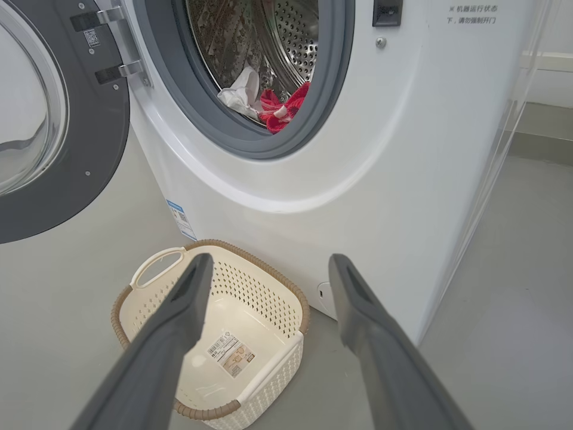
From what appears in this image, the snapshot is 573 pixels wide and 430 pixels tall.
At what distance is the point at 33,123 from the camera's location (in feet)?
1.37

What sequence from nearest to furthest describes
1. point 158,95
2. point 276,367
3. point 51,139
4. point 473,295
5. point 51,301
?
point 276,367 → point 51,139 → point 158,95 → point 473,295 → point 51,301

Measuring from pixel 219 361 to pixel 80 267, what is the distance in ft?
1.75

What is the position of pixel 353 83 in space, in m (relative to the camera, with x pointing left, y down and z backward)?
(-0.063, -0.126, -0.298)

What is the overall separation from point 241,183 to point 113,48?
0.939 feet

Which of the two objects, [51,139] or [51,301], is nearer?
[51,139]

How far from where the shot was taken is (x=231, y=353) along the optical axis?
51.6cm

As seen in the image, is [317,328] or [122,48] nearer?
[122,48]

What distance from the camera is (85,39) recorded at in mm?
419

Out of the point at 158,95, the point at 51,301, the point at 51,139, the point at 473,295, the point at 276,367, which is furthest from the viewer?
the point at 51,301

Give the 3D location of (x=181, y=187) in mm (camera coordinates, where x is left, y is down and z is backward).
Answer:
(221, -57, -605)

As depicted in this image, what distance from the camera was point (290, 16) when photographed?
0.69 meters

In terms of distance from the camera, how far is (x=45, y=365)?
1.728ft

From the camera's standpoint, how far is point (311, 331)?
54.2cm

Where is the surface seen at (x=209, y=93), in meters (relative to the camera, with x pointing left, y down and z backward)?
(0.135, -0.210, -0.515)

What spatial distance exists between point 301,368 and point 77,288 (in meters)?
0.60

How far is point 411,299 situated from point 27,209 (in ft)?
2.01

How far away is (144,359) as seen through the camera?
0.201 feet

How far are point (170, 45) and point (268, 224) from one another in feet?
1.05

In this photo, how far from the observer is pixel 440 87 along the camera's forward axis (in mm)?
239

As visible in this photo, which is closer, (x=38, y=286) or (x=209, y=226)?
(x=209, y=226)

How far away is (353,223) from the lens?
36.7cm

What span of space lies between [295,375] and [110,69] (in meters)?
0.59
